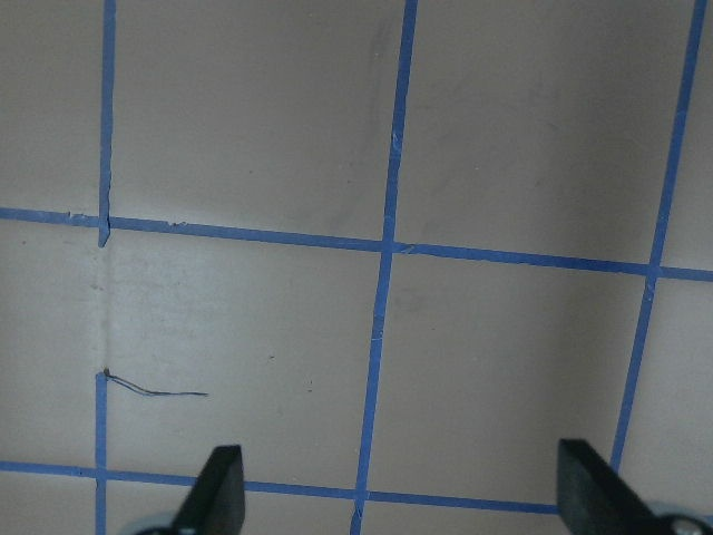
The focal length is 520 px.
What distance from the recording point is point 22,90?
42.5 cm

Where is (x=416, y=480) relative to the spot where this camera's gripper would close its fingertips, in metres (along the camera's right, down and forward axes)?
(0.044, 0.144, 0.333)

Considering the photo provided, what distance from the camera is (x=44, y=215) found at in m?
0.44

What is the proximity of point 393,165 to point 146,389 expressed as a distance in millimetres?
301

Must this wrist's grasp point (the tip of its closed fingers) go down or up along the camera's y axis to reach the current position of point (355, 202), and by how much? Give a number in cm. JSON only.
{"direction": "up", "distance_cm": 11.6}

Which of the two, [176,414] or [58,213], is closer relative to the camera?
[58,213]

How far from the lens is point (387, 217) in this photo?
0.45m

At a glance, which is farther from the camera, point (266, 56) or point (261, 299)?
point (261, 299)

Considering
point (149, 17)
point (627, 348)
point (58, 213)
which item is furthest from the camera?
point (627, 348)

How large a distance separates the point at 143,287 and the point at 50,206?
0.10 meters

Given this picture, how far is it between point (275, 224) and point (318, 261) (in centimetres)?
4.9

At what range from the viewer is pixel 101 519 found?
49.7 cm

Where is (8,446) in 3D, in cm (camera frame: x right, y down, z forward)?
(-32.7, 16.6, 48.1)

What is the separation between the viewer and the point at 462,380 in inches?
18.74

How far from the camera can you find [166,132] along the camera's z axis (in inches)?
17.02

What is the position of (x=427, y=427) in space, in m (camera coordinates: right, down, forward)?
(0.065, 0.148, 0.484)

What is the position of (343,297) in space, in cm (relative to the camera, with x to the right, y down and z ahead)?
(-1.3, 2.5, 46.0)

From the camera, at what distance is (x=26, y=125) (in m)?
0.43

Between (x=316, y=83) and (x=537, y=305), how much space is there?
27.2 centimetres

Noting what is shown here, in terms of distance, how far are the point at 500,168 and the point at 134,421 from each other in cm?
40.2

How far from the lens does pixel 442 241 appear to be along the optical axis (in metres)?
0.45

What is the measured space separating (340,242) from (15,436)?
0.35 m

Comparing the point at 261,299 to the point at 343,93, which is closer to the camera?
the point at 343,93

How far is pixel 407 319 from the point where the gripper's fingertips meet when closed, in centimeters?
30.6

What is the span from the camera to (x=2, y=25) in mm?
415

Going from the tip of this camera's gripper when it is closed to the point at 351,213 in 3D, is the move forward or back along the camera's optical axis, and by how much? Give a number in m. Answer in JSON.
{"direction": "forward", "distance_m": 0.287}

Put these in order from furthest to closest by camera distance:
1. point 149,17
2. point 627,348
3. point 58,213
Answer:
point 627,348, point 58,213, point 149,17
